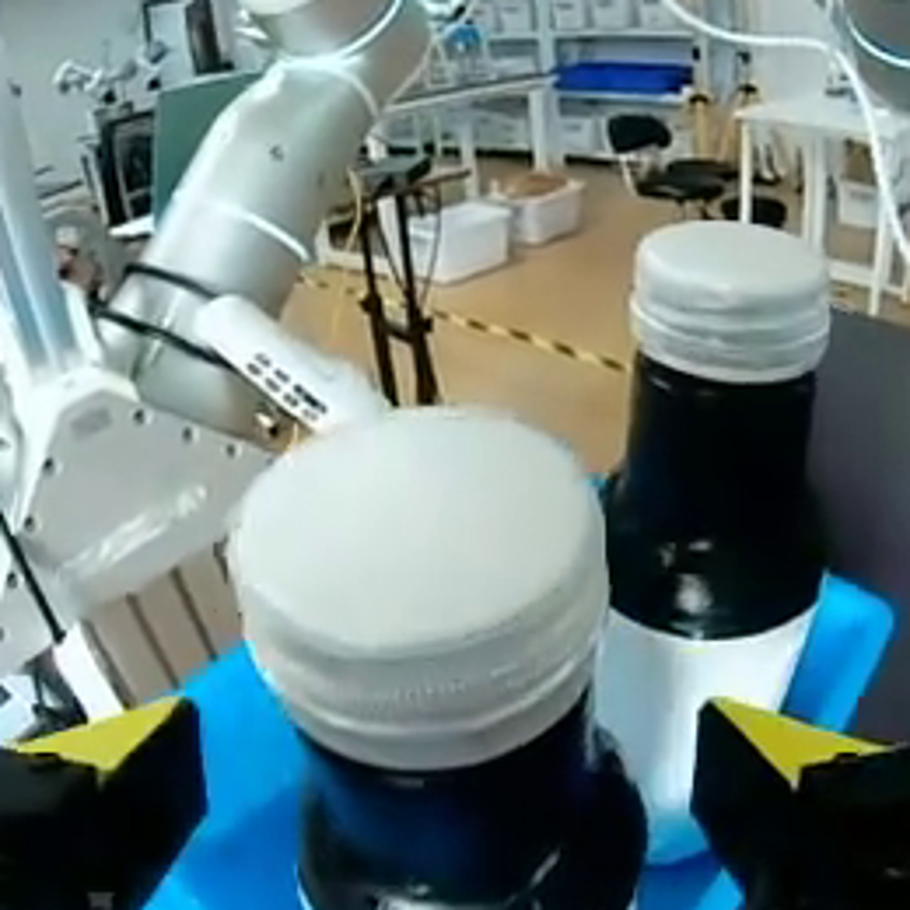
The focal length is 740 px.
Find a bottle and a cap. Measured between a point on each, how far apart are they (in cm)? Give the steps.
Bottle: pixel (712, 509), depth ≈ 14.4 cm
Cap: pixel (418, 558), depth ≈ 8.1 cm
Gap in the image plane ≈ 5.3 cm
Depth gap = 14.4 - 8.1 = 6.3 cm
Total distance = √(gap in the image plane² + depth gap²) = √(5.3² + 6.3²) = 8.2 cm
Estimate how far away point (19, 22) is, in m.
4.136
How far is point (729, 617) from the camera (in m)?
0.146
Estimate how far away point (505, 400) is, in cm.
206.6
